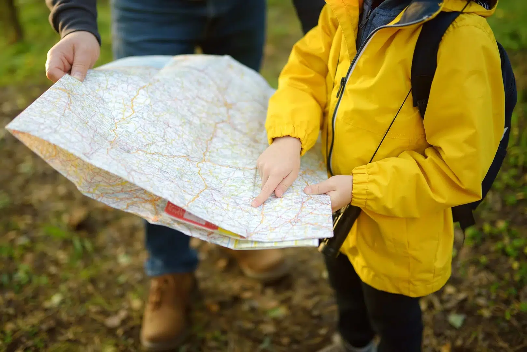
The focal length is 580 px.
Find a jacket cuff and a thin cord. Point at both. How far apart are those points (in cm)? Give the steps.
Jacket cuff: pixel (74, 19), depth ≈ 109.4 cm
Thin cord: pixel (390, 125), depth ≈ 94.2 cm
Difference across the image ≈ 59.8 cm
Depth difference = 109.4 − 94.2 = 15.2 cm
Total distance = √(difference across the image² + depth difference²) = √(59.8² + 15.2²) = 61.7 cm
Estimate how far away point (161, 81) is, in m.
1.086
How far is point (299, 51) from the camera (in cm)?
110.1
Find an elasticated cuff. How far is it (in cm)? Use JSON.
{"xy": [360, 186], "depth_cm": 93.9}
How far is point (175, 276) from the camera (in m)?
1.466
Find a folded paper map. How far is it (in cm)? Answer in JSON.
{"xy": [175, 149], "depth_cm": 99.2}
